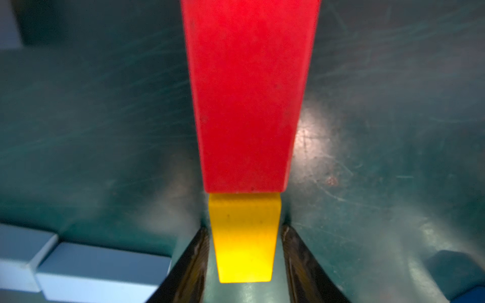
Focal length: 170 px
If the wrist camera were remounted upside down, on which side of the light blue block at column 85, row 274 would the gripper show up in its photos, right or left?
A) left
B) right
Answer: A
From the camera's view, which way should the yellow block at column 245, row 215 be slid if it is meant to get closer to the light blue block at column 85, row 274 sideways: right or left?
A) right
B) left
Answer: B
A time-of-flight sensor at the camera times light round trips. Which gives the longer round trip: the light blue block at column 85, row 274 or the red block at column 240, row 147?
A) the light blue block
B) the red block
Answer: A
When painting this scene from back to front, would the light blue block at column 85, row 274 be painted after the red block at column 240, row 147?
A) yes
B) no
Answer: B
